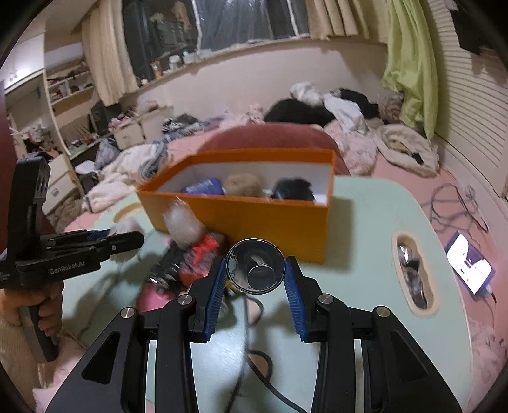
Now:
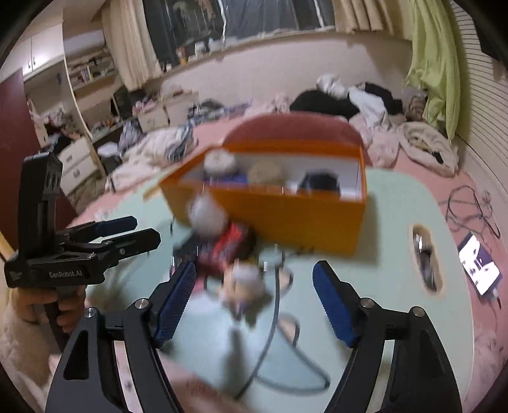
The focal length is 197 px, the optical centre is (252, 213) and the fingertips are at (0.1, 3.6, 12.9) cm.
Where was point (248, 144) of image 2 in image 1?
[222, 154]
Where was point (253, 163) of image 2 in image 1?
[227, 172]
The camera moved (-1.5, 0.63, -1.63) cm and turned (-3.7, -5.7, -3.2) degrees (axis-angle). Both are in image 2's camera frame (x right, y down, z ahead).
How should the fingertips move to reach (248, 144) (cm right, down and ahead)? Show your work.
Match in image 1: (222, 154)
Lens distortion: too large to triangulate
Depth ≈ 29.0 cm
Right of the camera ≈ -0.7 cm
Down from the camera ≈ -10.6 cm
Offset = (right, down, depth) − fingertips = (-0.7, -10.6, 29.0) − (0.1, 3.6, 12.9) = (-0.8, -14.2, 16.1) cm
Is that point where the fingertips would close? no
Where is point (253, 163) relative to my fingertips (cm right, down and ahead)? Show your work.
Match in image 1: (227, 172)
Lens distortion: small
Without the rotation = (227, 172) rotated by (3.7, 5.7, 3.2) degrees = (249, 158)
Shift in y = 158 − 163 = -5 px, too small to triangulate
Depth ≈ 29.8 cm
Right of the camera = (x − centre x) × depth / focal length = (253 − 252) × 29.8 / 197 = 0.2 cm
Down from the camera = (y − centre y) × depth / focal length = (163 − 213) × 29.8 / 197 = -7.6 cm
Offset = (right, down, depth) − fingertips = (0.2, -7.6, 29.8) − (0.1, 3.6, 12.9) = (0.1, -11.2, 16.9) cm
Is that point where the fingertips would close? no
